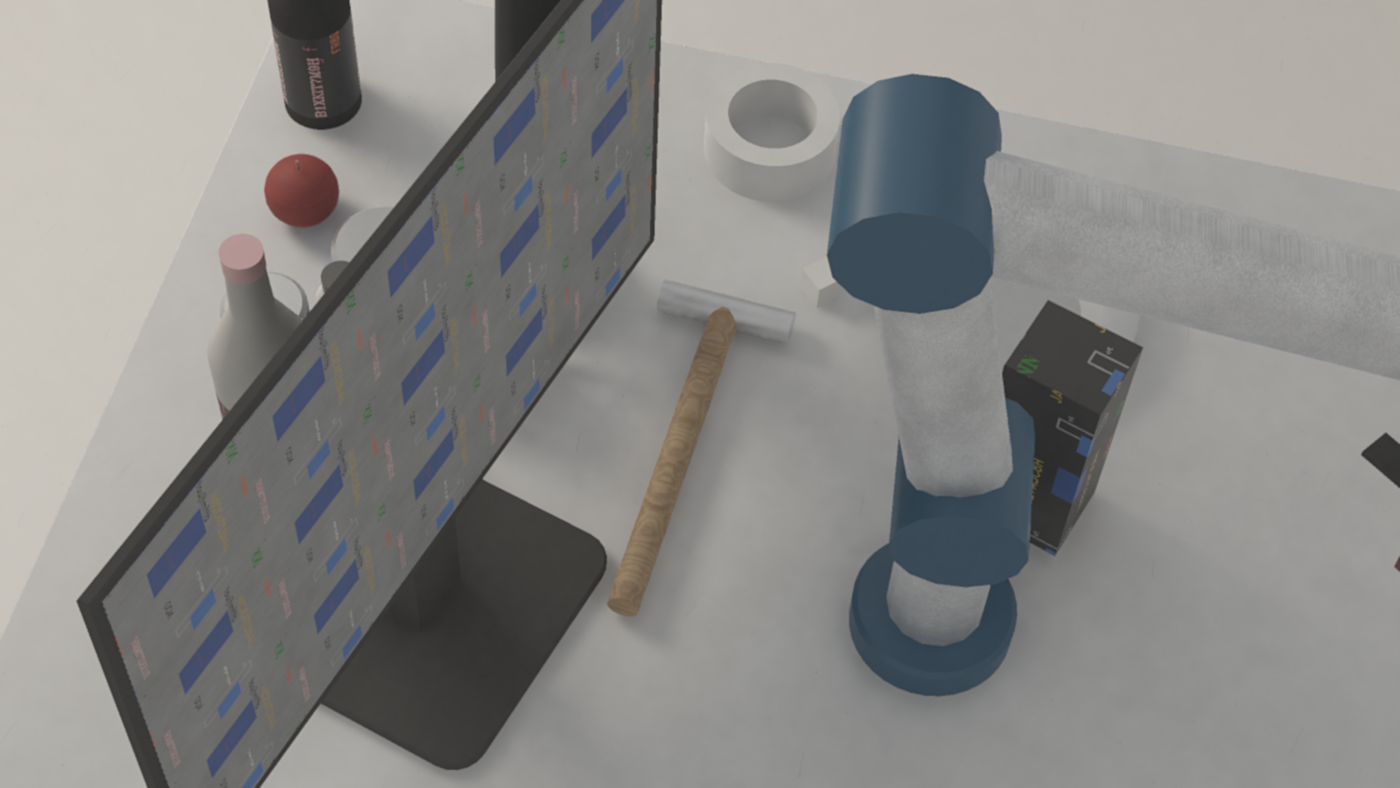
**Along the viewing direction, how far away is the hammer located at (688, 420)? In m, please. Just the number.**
1.87

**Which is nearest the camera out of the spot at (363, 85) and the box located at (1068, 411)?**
box located at (1068, 411)

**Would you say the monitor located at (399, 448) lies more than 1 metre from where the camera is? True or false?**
true

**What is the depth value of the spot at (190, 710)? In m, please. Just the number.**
1.41

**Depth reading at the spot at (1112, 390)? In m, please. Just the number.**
1.68

